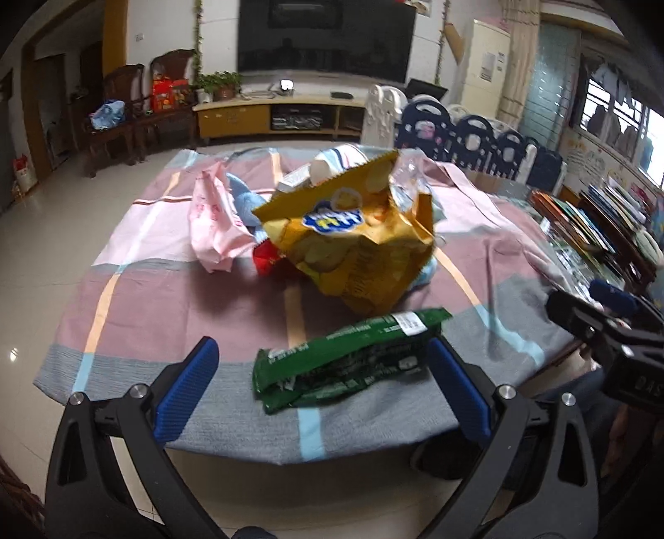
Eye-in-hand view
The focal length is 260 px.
**Question:** Find the green wrapper and give the pixel.
**Answer:** [349, 365]

